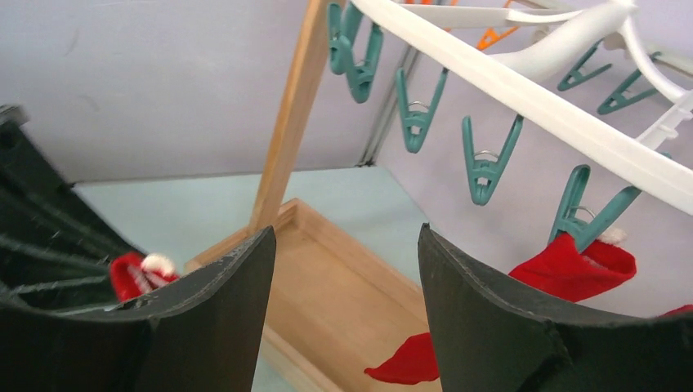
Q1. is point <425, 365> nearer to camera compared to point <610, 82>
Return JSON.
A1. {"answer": true}

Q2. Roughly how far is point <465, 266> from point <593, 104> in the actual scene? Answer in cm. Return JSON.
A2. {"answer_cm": 53.5}

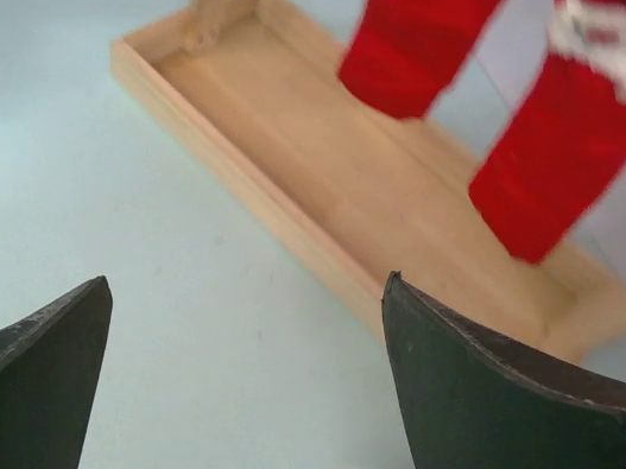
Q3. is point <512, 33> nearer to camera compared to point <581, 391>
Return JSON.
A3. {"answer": false}

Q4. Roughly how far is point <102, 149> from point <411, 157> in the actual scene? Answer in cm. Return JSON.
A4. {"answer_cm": 36.5}

